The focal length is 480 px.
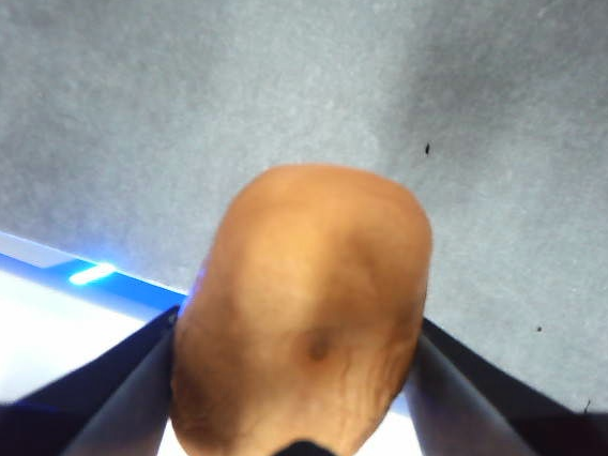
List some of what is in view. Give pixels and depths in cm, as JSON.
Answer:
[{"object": "potato", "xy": [305, 323], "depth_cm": 9.0}]

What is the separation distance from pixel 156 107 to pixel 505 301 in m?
0.240

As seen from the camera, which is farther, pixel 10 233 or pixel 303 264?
pixel 10 233

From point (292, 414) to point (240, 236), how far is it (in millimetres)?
36

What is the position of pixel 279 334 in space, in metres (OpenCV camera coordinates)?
(-0.005, 0.020, 0.091)

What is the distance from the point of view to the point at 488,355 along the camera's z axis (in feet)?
0.991

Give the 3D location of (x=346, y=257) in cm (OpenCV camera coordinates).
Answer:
(0.8, 0.6, 9.3)

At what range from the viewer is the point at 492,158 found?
0.907ft

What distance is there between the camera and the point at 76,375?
0.089 metres

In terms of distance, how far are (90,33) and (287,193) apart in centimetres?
24.4

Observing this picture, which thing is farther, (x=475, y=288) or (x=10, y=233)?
(x=10, y=233)

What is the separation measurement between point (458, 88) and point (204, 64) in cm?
14.5

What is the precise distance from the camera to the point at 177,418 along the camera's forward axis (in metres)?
0.106

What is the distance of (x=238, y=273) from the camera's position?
0.094 metres

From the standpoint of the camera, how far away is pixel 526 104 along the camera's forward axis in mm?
269

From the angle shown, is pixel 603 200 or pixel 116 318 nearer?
pixel 603 200

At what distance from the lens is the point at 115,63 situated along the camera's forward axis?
11.21 inches

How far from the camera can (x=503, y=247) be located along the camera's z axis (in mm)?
287
